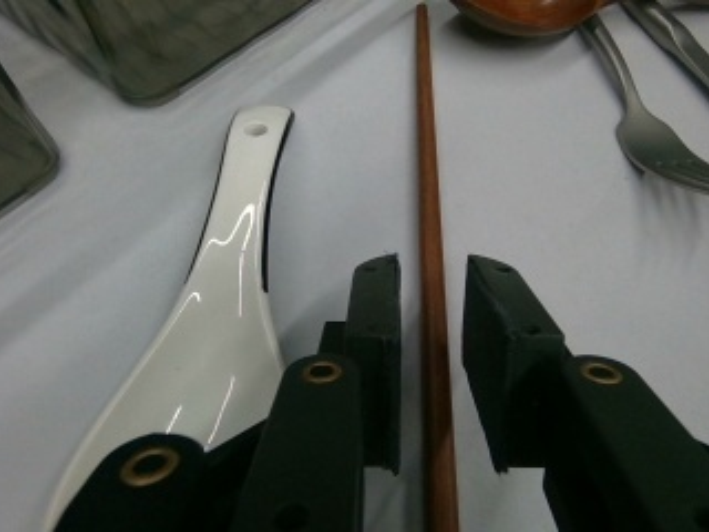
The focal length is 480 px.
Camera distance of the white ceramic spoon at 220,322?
110 millimetres
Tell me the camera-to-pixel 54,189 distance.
139 millimetres
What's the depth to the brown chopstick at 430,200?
141 millimetres
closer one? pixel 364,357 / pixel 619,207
pixel 364,357
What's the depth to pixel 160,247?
132 millimetres
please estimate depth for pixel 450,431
110 millimetres
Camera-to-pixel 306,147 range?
150 millimetres
